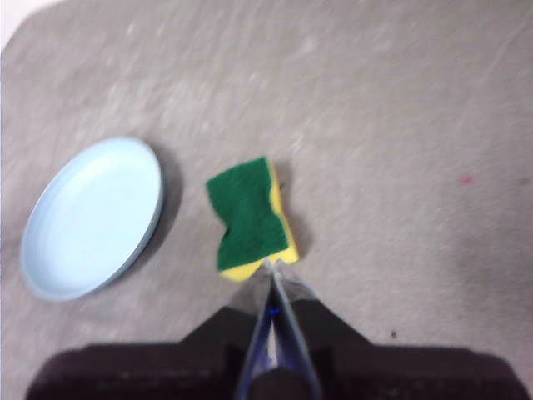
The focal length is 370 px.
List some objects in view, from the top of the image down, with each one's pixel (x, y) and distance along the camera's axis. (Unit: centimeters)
- green and yellow sponge: [246, 196], 33.7 cm
- light blue plate: [99, 212], 45.4 cm

